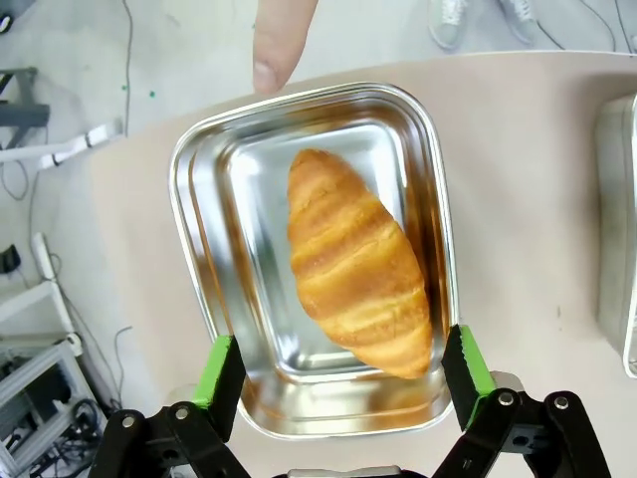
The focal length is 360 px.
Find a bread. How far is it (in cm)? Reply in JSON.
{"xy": [353, 264], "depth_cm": 17.4}
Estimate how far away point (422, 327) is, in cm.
18.2
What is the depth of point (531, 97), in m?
0.177
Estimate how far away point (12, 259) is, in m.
1.391
